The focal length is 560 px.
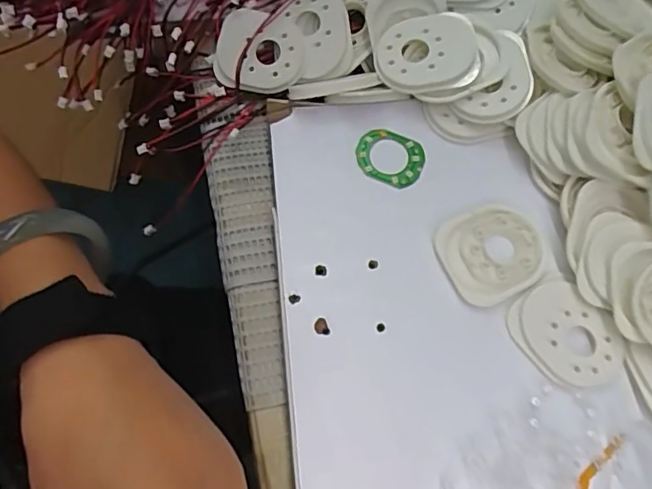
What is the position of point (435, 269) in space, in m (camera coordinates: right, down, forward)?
(0.058, 0.013, 0.304)

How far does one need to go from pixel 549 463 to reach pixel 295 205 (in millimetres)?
177

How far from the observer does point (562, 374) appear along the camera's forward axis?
0.955ft

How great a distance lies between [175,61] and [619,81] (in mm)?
258

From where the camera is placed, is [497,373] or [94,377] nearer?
[94,377]

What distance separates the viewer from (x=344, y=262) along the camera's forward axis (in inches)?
11.91

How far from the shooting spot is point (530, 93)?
12.23 inches

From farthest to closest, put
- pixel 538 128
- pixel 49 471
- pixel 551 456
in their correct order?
1. pixel 538 128
2. pixel 551 456
3. pixel 49 471

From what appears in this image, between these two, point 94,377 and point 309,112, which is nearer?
point 94,377

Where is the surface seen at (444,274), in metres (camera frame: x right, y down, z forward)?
(0.063, 0.015, 0.304)

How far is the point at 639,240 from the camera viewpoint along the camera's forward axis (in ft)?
0.95

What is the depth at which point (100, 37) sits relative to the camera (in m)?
0.34

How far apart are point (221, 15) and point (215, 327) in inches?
12.71

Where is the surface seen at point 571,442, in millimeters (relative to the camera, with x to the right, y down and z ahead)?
(118, 94, 282)

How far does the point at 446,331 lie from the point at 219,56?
0.21 metres

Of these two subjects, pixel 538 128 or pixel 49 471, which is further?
pixel 538 128

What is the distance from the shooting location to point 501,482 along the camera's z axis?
274 millimetres

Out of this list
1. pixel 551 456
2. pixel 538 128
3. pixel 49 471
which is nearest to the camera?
pixel 49 471

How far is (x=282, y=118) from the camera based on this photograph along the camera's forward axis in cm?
32.1

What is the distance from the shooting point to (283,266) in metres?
0.30

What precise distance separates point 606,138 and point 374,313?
0.492 feet

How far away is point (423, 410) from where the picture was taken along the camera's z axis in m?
0.28

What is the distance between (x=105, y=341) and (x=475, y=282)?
0.612 feet
